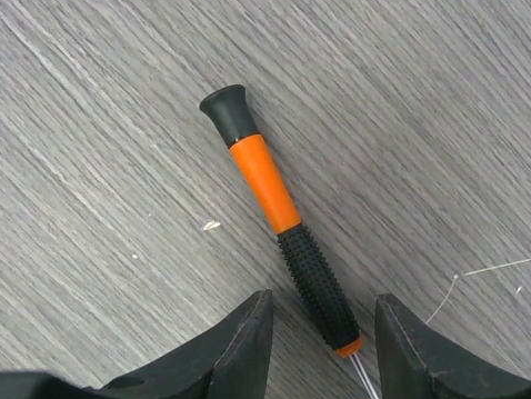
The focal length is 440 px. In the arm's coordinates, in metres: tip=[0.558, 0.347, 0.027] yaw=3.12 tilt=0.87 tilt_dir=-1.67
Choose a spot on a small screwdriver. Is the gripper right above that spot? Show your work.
Small screwdriver: pixel (226, 106)
Where the gripper would land: (323, 299)
Offset right in the image: about -0.030 m
Offset up in the image: about 0.061 m
Image right, in the arm's axes = (cos(yaw), sin(yaw)) = (cos(3.12), sin(3.12)) = (-1.000, 0.022)
Image up, in the arm's axes = (-sin(yaw), cos(yaw)) = (-0.022, -1.000)
Move = offset right * image right + offset up * image up = -0.030 * (-1.000, 0.022) + 0.061 * (-0.022, -1.000) = (0.029, -0.062) m
Target = tip + move = (0.558, 0.347) + (0.029, -0.062) = (0.587, 0.285) m
Distance to move = sqrt(0.029^2 + (-0.062)^2) = 0.068 m
Lined up (within 0.02 m)? 0.068 >= 0.02, so no
